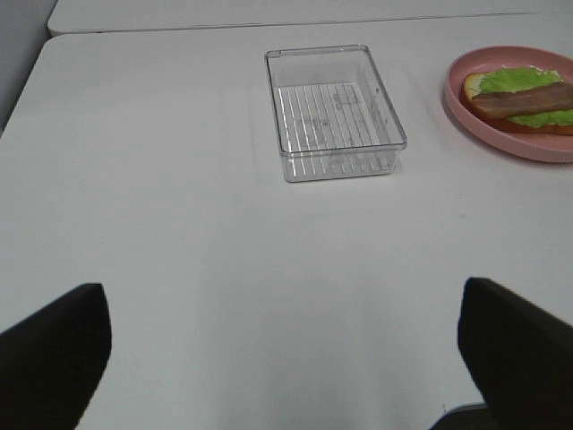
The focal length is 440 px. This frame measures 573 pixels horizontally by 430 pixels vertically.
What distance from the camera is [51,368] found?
0.092 metres

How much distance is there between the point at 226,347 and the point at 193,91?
0.351 m

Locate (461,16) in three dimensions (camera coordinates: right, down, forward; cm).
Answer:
(28.5, -28.9, 72.0)

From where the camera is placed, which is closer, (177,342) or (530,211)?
(177,342)

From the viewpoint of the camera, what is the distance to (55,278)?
40.5cm

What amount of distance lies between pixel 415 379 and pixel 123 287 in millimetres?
260

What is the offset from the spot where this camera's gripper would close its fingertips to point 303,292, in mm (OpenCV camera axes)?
(17, 55, 276)

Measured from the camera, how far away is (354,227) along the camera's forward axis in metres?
0.444

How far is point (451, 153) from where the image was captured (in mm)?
514

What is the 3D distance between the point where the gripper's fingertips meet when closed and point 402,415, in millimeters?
264

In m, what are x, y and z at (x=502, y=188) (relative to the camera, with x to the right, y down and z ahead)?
(0.235, -0.007, 0.480)

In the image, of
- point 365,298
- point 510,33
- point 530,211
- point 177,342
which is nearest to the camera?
point 177,342

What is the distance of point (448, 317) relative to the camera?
0.382m

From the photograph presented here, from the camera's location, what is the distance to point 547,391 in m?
0.086

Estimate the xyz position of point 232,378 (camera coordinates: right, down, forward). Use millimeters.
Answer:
(-41, 143, 348)

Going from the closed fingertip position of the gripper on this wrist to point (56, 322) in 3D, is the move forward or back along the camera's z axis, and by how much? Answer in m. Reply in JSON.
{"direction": "back", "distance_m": 0.026}

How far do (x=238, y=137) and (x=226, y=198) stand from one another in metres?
0.096

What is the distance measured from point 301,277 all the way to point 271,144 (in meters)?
0.181

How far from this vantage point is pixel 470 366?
11.7cm

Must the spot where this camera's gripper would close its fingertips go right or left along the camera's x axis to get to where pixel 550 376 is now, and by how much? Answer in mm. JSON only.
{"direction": "right", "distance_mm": 51}

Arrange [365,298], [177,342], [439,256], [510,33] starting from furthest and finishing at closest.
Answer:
[510,33], [439,256], [365,298], [177,342]

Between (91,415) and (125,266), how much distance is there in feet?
0.418

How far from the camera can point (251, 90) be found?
1.938 ft

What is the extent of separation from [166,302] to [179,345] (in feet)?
0.138

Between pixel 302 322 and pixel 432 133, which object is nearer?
pixel 302 322

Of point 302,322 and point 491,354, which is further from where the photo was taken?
point 302,322

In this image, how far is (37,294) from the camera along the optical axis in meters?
0.394
